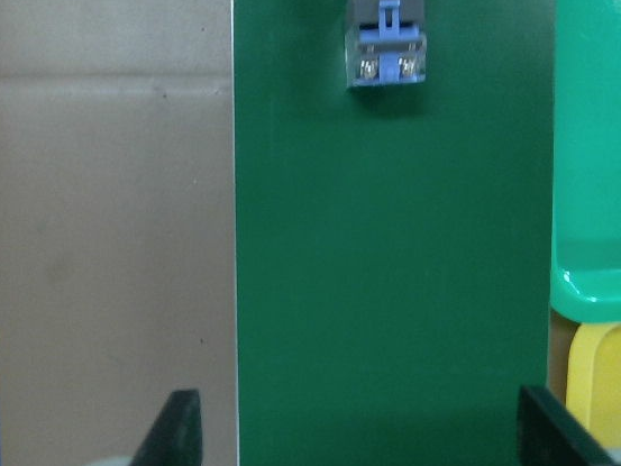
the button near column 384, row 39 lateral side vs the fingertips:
right
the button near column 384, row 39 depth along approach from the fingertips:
0.07 meters
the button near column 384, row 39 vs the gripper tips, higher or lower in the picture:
higher
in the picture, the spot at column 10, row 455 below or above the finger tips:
below
